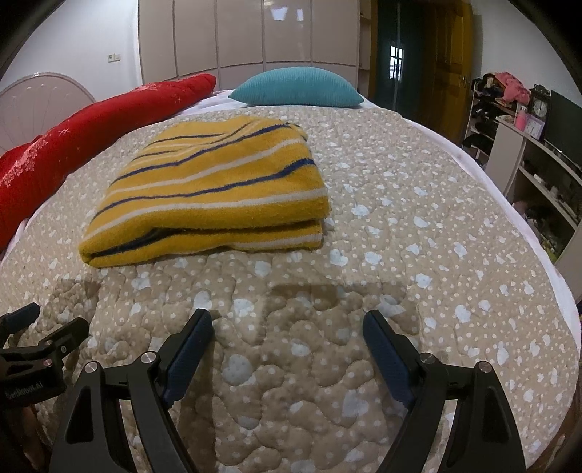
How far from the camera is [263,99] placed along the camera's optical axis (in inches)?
24.12

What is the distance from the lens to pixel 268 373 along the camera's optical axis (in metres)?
0.103

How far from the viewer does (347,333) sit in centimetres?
11.7

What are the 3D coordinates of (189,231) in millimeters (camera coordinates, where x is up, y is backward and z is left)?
(14, -143, 66)

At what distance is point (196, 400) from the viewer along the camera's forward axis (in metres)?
0.090

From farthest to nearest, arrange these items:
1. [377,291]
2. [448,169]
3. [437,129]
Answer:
[437,129]
[448,169]
[377,291]

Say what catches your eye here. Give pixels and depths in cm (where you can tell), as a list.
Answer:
- beige quilted bed cover (418, 236): 16.8 cm
- long red bolster (72, 135)
- teal pillow (296, 87): 58.0 cm

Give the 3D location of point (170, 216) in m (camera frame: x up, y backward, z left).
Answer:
(0.022, -0.128, 0.074)

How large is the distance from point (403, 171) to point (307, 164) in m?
0.193

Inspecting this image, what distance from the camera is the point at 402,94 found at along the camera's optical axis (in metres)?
2.259

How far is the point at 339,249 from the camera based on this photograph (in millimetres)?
161

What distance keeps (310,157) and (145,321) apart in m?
0.150

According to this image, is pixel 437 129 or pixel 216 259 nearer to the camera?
pixel 216 259

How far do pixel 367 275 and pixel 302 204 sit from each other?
6.5 cm

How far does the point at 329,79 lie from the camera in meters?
0.571

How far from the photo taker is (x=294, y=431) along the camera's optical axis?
0.268ft

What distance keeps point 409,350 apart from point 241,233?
0.391ft

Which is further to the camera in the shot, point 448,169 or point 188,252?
point 448,169
